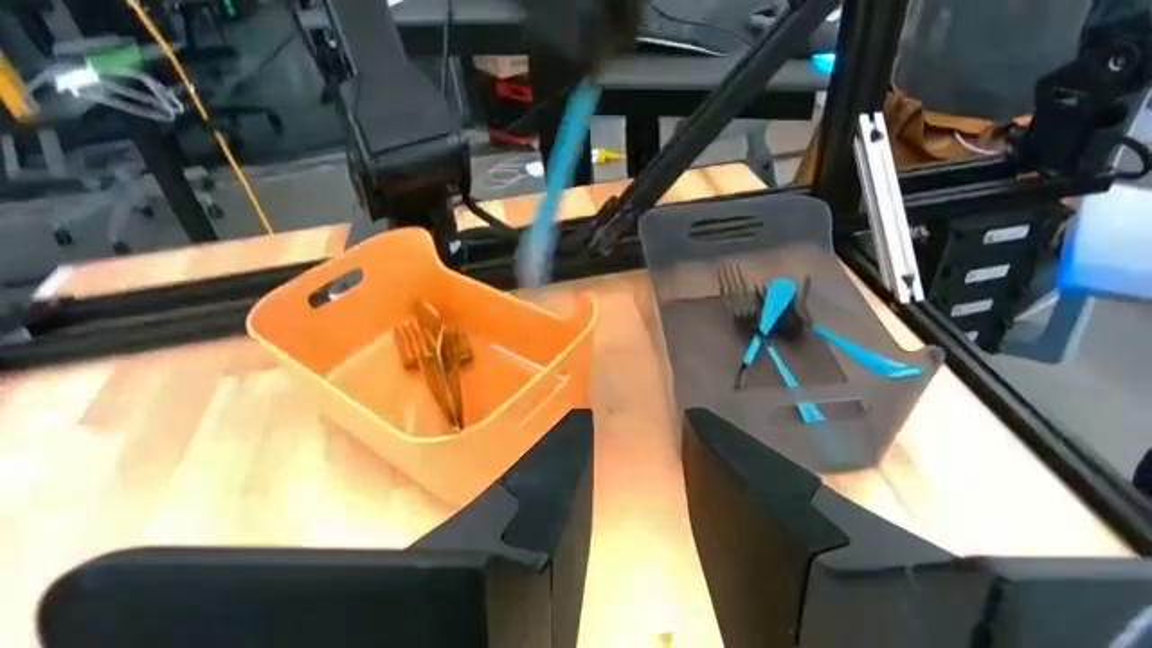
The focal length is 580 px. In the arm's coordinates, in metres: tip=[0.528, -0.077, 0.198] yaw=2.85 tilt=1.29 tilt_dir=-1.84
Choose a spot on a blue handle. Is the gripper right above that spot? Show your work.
Blue handle: at (886, 369)
Going straight down, the gripper lands: below the picture
Error right in the picture ≈ 0.132 m
Error up in the picture ≈ 0.146 m
Picture right, in the arm's axes = (cos(yaw), sin(yaw)) = (cos(2.85), sin(2.85)) = (-0.958, 0.287)
Picture up, in the arm's axes = (-sin(yaw), cos(yaw)) = (-0.287, -0.958)
Move = error right × picture right + error up × picture up = 0.132 × (-0.958, 0.287) + 0.146 × (-0.287, -0.958) = (-0.168, -0.102) m
New position = tip + move = (0.528, -0.077) + (-0.168, -0.102) = (0.360, -0.179) m
Distance to move = √((-0.168)² + (-0.102)²) = 0.197 m
Lined up (within 0.02 m)? 0.197 ≥ 0.02, so no
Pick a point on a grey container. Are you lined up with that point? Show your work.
Grey container: at (765, 233)
Going straight down, the gripper lands: below the picture
Error right in the picture ≈ 0.117 m
Error up in the picture ≈ 0.325 m
Picture right, in the arm's axes = (cos(yaw), sin(yaw)) = (cos(2.85), sin(2.85)) = (-0.958, 0.287)
Picture up, in the arm's axes = (-sin(yaw), cos(yaw)) = (-0.287, -0.958)
Move = error right × picture right + error up × picture up = 0.117 × (-0.958, 0.287) + 0.325 × (-0.287, -0.958) = (-0.205, -0.278) m
New position = tip + move = (0.528, -0.077) + (-0.205, -0.278) = (0.323, -0.355) m
Distance to move = √((-0.205)² + (-0.278)²) = 0.345 m
Lined up (within 0.02 m)? 0.345 ≥ 0.02, so no
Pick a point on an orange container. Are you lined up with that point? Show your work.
Orange container: at (326, 321)
Going straight down, the gripper lands: below the picture
Error right in the picture ≈ -0.203 m
Error up in the picture ≈ 0.255 m
Picture right, in the arm's axes = (cos(yaw), sin(yaw)) = (cos(2.85), sin(2.85)) = (-0.958, 0.287)
Picture up, in the arm's axes = (-sin(yaw), cos(yaw)) = (-0.287, -0.958)
Move = error right × picture right + error up × picture up = -0.203 × (-0.958, 0.287) + 0.255 × (-0.287, -0.958) = (0.121, -0.303) m
New position = tip + move = (0.528, -0.077) + (0.121, -0.303) = (0.649, -0.380) m
Distance to move = √(0.121² + (-0.303)²) = 0.326 m
Lined up (within 0.02 m)? 0.326 ≥ 0.02, so no
